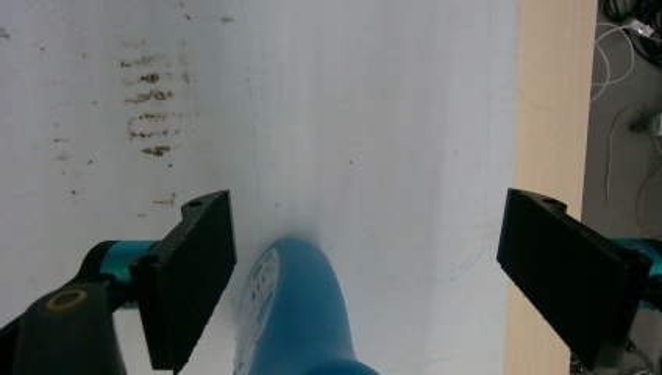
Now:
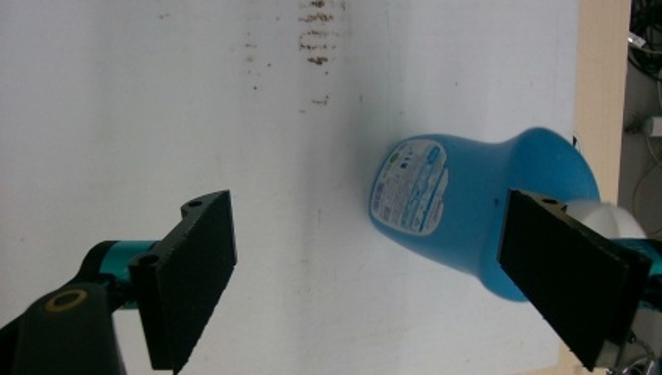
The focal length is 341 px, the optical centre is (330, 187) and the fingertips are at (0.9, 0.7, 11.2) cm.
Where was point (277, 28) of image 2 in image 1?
[95, 115]
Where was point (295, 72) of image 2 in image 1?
[127, 168]
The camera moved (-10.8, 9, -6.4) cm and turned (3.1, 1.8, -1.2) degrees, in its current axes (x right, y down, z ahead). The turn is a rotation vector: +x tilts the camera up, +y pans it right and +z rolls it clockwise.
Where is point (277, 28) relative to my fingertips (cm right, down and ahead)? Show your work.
In image 1: (95, 115)
Lens distortion: small
With the camera's turn undone = (95, 115) rotated by (-3.1, -1.8, 1.2) degrees = (83, 128)
Shift in x = 83 - 277 = -194 px
Pixels from centre = 83 - 330 = -247 px
Depth = (focal length * move right - pixels from centre * move ahead) / shift = (341 * (-10.8) - (-247) * (-6.4)) / (-194) = (-3682.8 - 1580.8) / (-194) = -5263.6 / (-194) = 27.1 cm
Right of the camera = (x - centre x) * depth / focal length = (277 - 330) * 27.1 / 341 = -4.2 cm
Down from the camera = (y - centre y) * depth / focal length = (28 - 187) * 27.1 / 341 = -12.6 cm
From the fingertips = (right, down, depth) - fingertips = (-4.2, -12.6, 27.1) - (0.9, 0.7, 11.2) = (-5.1, -13.3, 15.9) cm
Between the fingers? no
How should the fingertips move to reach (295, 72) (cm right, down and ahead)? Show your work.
In image 1: (127, 168)
Lens distortion: small
With the camera's turn undone = (127, 168) rotated by (-3.1, -1.8, 1.2) degrees = (113, 182)
Shift in x = 113 - 295 = -182 px
Pixels from centre = 113 - 330 = -217 px
Depth = (focal length * move right - pixels from centre * move ahead) / shift = (341 * (-10.8) - (-217) * (-6.4)) / (-182) = (-3682.8 - 1388.8) / (-182) = -5071.6 / (-182) = 27.9 cm
Right of the camera = (x - centre x) * depth / focal length = (295 - 330) * 27.9 / 341 = -2.9 cm
Down from the camera = (y - centre y) * depth / focal length = (72 - 187) * 27.9 / 341 = -9.4 cm
From the fingertips = (right, down, depth) - fingertips = (-2.9, -9.4, 27.9) - (0.9, 0.7, 11.2) = (-3.8, -10.1, 16.7) cm
Between the fingers? no
